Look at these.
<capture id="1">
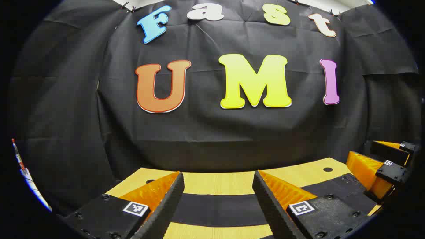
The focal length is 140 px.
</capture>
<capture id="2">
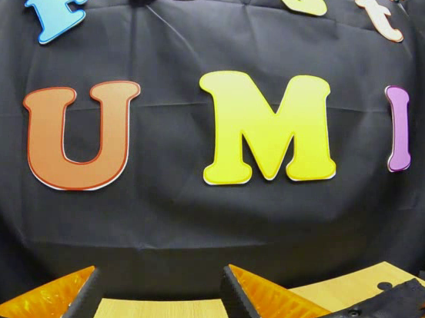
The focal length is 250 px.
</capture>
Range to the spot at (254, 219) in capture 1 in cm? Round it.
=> 28
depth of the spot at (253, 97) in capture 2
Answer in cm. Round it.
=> 56
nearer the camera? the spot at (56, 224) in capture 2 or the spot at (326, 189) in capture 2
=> spot at (56, 224) in capture 2
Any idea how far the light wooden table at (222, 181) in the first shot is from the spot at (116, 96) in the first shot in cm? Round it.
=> 70
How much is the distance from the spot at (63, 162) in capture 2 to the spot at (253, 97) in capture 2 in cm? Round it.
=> 47
